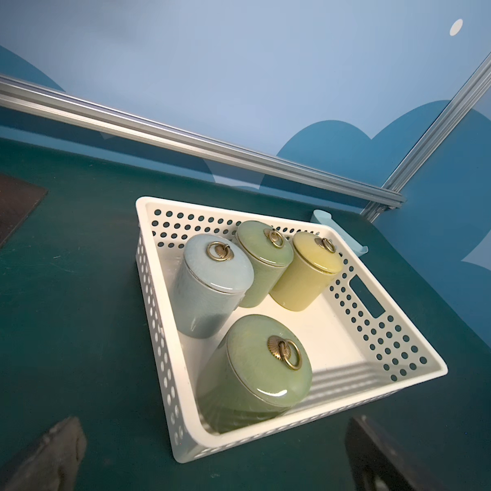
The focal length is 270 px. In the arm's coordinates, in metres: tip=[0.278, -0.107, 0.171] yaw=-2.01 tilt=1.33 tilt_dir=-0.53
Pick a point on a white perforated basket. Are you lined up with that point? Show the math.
White perforated basket: pixel (296, 418)
Going straight down, the gripper lands: below the picture
Gap right in the picture ~ 0.095 m
Gap up in the picture ~ 0.044 m
Picture right, in the arm's axes = (cos(yaw), sin(yaw)) = (cos(-2.01), sin(-2.01)) = (-0.425, -0.905)
Picture up, in the arm's axes = (-sin(yaw), cos(yaw)) = (0.905, -0.425)
Move = gap right * picture right + gap up * picture up = 0.095 * (-0.425, -0.905) + 0.044 * (0.905, -0.425) = (-0.001, -0.105) m
Goal = tip + move = (0.278, -0.107) + (-0.001, -0.105) = (0.277, -0.212) m
Distance to move = sqrt((-0.001)**2 + (-0.105)**2) = 0.105 m
Lined up (within 0.02 m)? 0.105 >= 0.02, so no
